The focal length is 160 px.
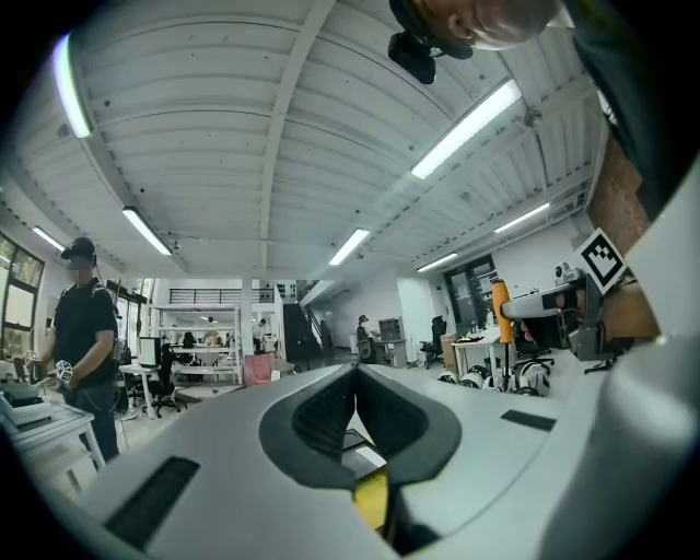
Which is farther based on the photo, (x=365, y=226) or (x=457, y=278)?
(x=457, y=278)

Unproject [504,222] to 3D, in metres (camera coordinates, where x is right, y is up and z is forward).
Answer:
(3.316, 1.323, 2.817)

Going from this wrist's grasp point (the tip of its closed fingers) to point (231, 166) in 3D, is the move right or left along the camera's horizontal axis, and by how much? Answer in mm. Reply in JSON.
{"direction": "left", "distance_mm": 1383}

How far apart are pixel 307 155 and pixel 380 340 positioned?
491.3cm

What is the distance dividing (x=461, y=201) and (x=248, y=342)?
204.33 inches

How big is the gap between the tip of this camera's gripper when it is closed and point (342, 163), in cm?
211.7

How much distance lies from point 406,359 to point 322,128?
5049mm

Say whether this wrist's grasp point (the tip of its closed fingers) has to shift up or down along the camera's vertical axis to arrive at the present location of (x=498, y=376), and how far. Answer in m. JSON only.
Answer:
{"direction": "down", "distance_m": 1.041}

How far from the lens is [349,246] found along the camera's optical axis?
2730 mm

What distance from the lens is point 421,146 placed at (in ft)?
4.921

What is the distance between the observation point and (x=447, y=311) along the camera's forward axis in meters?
5.378

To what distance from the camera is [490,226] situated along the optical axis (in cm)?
310.8

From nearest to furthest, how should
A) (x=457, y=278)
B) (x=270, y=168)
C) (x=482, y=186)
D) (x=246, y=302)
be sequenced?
(x=270, y=168), (x=482, y=186), (x=246, y=302), (x=457, y=278)

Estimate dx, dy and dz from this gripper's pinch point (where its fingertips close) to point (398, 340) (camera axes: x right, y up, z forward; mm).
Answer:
(1203, -1551, 4237)

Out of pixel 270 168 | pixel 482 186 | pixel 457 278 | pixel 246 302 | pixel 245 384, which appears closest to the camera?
pixel 270 168

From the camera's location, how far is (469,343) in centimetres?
198.0

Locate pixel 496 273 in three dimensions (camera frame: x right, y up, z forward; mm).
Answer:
(4546, 269, 4405)

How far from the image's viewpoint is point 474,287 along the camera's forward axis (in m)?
4.939

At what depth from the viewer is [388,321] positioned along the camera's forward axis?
476.0cm

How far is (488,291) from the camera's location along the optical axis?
458.7 cm

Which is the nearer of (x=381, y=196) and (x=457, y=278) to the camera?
(x=381, y=196)

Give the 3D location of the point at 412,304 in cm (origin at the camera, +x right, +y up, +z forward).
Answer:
(170.1, -65.1, 467.6)

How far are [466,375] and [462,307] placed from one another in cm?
409.1

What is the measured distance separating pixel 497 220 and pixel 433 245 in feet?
5.577

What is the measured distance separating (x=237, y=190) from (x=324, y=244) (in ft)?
6.316

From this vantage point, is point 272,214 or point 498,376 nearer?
point 498,376

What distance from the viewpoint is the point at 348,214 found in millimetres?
2603
